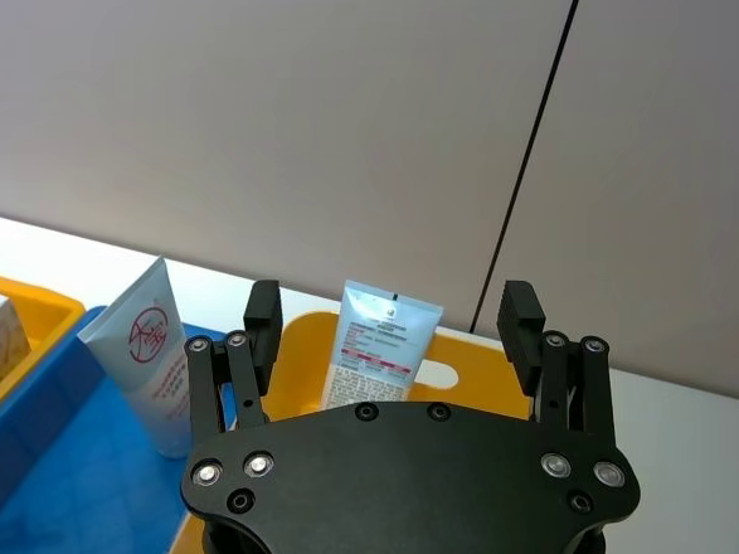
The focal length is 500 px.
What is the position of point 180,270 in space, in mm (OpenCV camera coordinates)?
(-222, -8, 574)

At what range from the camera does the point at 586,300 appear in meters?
0.474

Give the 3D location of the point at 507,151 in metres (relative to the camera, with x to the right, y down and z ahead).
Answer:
(0.112, -0.101, 0.402)

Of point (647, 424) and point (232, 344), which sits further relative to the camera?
point (647, 424)

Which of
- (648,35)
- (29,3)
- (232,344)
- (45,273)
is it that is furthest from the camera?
(45,273)

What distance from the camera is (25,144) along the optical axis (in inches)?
20.67

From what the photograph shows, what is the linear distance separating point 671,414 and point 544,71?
0.355m

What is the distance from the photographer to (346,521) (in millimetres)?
105

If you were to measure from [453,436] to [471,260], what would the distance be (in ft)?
1.195

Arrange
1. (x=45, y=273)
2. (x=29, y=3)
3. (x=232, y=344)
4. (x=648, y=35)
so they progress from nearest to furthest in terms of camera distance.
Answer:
(x=232, y=344)
(x=648, y=35)
(x=29, y=3)
(x=45, y=273)

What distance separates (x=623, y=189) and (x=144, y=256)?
1.652ft

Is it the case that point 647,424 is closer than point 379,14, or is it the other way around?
point 379,14

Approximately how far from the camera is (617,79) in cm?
35.1

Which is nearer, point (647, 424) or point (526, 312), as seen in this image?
point (526, 312)

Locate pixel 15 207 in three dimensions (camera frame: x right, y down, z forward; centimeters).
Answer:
(-43.3, -8.6, 59.1)

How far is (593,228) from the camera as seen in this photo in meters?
0.426

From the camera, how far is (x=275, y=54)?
1.285 feet

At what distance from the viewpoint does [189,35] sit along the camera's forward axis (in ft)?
1.309

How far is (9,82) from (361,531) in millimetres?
576

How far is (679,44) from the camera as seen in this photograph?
33.1 centimetres

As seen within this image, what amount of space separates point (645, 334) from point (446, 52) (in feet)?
1.076

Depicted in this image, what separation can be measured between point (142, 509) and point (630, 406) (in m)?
0.454

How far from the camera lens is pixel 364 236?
48.8cm
